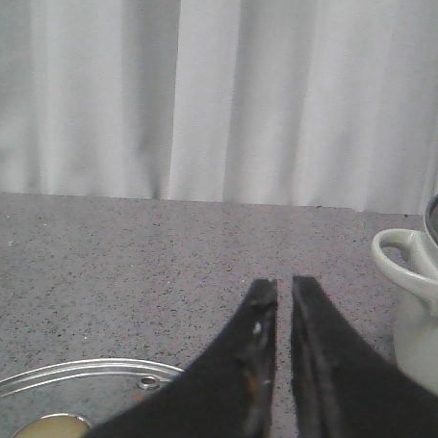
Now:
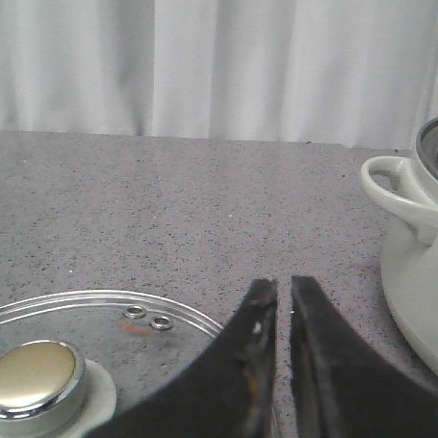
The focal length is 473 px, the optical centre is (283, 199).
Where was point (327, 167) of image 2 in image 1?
[338, 231]
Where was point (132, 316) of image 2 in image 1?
[145, 387]
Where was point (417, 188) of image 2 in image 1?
[427, 262]
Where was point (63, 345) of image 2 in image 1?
[80, 419]
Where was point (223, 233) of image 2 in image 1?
[236, 299]
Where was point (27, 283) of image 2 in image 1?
[43, 350]
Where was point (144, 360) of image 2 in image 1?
hidden
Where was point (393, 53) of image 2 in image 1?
[400, 123]
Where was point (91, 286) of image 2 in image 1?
[105, 354]
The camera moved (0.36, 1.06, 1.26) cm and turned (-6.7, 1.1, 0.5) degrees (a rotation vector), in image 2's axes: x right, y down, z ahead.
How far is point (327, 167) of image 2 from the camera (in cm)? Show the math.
Match in image 1: (338, 231)
Lens distortion: small
Without the rotation = (338, 231) rotated by (6.7, -1.1, -0.5) degrees = (329, 175)
Disparity in y = 175 - 167 = 8 px, too small to triangulate
Depth by eye ≈ 61.1 cm
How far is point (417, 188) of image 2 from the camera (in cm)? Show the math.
Match in image 1: (427, 262)
Lens distortion: small
Without the rotation = (427, 262) rotated by (6.7, -1.1, -0.5) degrees = (416, 205)
Disparity in y = 205 - 188 = 17 px
Pixels from centre = 205 - 199 = 6 px
Depth = (focal length * move down - pixels from centre * move ahead) / disparity = (473 * 1.06 - 6 * 1.26) / 17 = (501.38 - 7.56) / 17 = 493.82 / 17 = 29.0 cm
